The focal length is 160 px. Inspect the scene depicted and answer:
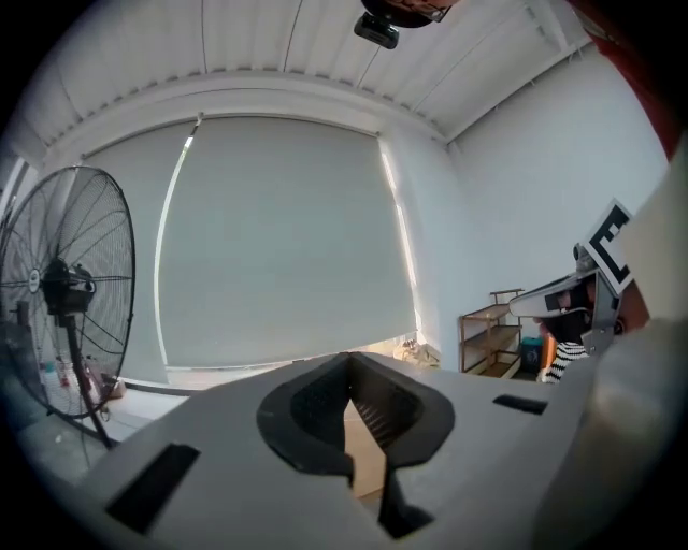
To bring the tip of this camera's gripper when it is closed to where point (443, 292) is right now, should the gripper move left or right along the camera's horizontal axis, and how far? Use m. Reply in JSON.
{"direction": "right", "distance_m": 0.730}

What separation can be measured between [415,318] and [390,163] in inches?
56.32

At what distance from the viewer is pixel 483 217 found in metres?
1.473

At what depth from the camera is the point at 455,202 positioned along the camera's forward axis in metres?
1.421

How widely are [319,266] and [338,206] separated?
46.4 cm

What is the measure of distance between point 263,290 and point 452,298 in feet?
4.380

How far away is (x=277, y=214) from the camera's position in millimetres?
947

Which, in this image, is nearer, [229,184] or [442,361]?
[229,184]

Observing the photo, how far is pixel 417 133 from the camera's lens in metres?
1.442

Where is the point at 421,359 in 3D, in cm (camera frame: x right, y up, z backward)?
(50.1, -56.6, -93.3)

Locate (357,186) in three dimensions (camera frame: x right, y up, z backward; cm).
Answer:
(10.0, 69.3, -121.5)

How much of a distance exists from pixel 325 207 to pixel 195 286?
37.04 inches

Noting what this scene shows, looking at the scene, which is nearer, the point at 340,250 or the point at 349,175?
the point at 340,250

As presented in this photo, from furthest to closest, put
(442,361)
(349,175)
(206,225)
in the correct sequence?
(349,175)
(442,361)
(206,225)

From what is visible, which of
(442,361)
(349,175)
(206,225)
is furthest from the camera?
(349,175)

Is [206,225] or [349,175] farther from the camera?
[349,175]

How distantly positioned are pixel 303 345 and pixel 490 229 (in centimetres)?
213.1

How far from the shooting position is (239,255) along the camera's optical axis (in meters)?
0.832

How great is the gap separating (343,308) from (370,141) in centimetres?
164.2

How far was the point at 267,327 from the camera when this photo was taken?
830 mm

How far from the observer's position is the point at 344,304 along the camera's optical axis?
101.7cm

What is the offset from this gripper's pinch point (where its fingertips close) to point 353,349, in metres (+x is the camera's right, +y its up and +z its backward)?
(0.044, -0.443, -0.880)

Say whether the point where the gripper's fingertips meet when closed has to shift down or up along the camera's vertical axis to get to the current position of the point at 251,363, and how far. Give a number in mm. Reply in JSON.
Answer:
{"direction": "down", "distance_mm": 451}

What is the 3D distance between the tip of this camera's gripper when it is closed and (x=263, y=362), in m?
0.936

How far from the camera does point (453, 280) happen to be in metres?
1.183

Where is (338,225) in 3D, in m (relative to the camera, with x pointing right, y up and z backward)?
(-0.047, 0.327, -1.090)

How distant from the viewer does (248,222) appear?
0.876 metres
